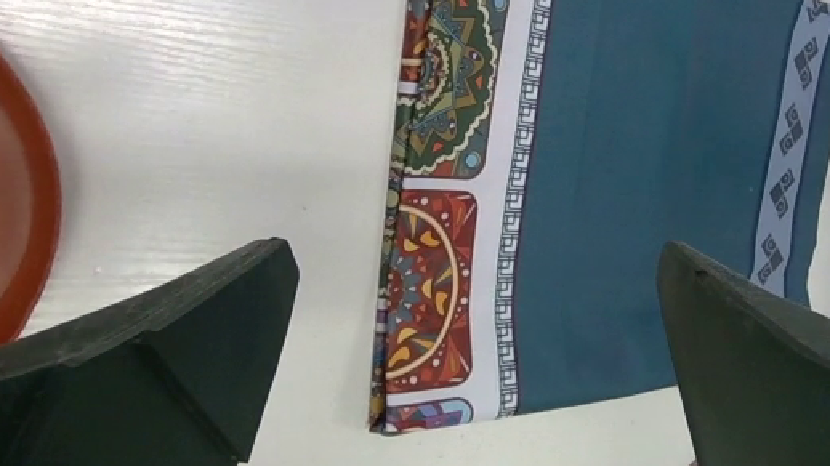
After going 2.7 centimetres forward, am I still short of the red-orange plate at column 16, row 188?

Yes.

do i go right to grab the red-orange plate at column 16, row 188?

No.

